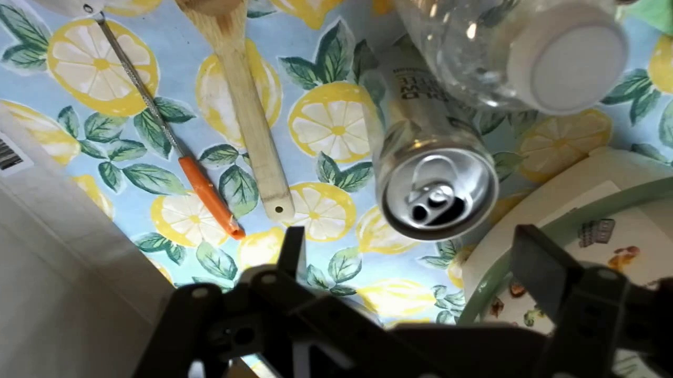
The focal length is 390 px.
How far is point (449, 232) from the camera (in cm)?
19.6
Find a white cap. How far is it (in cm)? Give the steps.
Pixel: (569, 50)
Opposite edges: (527, 25), (607, 92)
Apparent span = sqrt((607 - 527)^2 + (92 - 25)^2) = 104 px
True span ≈ 2.9 cm
Distance = focal length * true span / apparent span = 390 * 2.9 / 104 = 10.9 cm
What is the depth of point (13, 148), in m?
1.222
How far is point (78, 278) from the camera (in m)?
1.484
